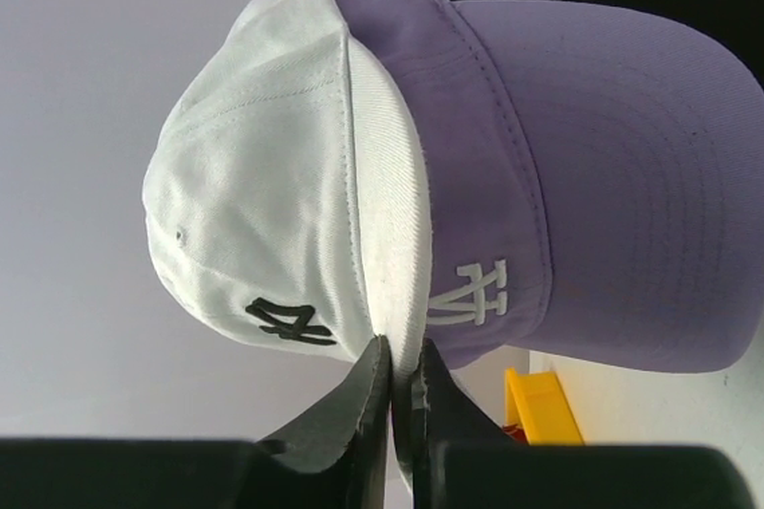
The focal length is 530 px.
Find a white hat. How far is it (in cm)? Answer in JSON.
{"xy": [287, 190], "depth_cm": 14.8}
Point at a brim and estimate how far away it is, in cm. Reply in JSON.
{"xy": [650, 125], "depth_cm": 14.7}
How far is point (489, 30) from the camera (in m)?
0.15
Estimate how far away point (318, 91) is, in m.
0.14
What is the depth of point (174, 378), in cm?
75.5
